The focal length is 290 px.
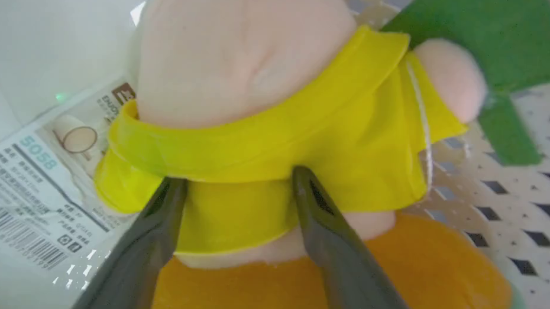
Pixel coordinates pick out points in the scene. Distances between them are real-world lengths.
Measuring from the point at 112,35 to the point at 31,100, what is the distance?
0.04m

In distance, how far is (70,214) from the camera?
123mm

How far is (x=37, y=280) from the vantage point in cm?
12.7

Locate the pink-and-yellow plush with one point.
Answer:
(248,55)

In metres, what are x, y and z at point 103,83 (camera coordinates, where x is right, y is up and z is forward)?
(-0.068, 0.028, 0.108)

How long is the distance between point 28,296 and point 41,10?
0.443 feet

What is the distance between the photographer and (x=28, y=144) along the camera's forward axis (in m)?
0.10

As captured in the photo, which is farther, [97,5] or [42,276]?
[42,276]

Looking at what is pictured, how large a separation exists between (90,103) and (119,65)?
0.064 feet

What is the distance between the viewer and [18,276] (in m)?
0.12

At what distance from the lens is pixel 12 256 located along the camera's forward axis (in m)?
0.12

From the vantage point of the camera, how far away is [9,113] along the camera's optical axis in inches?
3.78

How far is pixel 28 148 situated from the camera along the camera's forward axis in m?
0.10

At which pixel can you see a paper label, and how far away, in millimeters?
(18, 191), 109 millimeters

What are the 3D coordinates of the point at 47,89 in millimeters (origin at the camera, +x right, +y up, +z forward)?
(-86, 25, 99)

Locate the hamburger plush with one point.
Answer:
(248, 304)

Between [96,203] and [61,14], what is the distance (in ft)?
0.27

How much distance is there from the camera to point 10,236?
0.11 metres
